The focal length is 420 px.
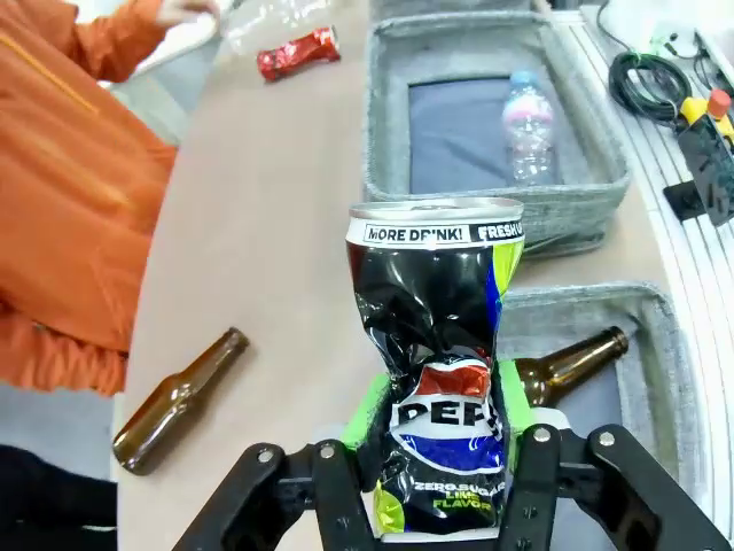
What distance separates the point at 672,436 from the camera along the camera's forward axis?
0.744ft

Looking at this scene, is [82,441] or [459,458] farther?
[82,441]

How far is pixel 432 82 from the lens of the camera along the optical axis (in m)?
0.47

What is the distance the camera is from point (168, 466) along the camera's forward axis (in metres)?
0.36

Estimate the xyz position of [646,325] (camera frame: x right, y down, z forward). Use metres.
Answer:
(0.217, 0.034, 0.271)

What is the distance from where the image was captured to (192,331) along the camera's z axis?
0.43 metres

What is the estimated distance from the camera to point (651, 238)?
34.4 cm

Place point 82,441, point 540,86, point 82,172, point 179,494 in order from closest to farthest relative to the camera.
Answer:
point 179,494 → point 540,86 → point 82,172 → point 82,441

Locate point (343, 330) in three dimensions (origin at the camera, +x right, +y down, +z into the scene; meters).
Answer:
(-0.022, 0.045, 0.384)

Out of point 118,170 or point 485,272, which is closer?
point 485,272

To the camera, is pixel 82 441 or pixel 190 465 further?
pixel 82 441

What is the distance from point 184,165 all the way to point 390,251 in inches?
21.12

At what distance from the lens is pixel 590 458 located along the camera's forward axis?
0.296 feet

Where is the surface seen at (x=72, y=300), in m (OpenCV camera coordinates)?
(-0.420, 0.026, 0.491)

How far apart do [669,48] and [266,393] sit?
2.900 ft

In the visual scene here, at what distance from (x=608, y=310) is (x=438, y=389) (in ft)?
0.79

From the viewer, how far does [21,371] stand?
44.6 cm

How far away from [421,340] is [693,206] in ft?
1.75

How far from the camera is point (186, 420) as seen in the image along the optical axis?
0.38 meters

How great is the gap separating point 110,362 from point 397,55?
1.971 feet

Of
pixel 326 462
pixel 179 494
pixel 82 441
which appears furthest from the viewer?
pixel 82 441

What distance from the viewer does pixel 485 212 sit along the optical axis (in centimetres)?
11.7

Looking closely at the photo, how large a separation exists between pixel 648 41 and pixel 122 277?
3.256 ft
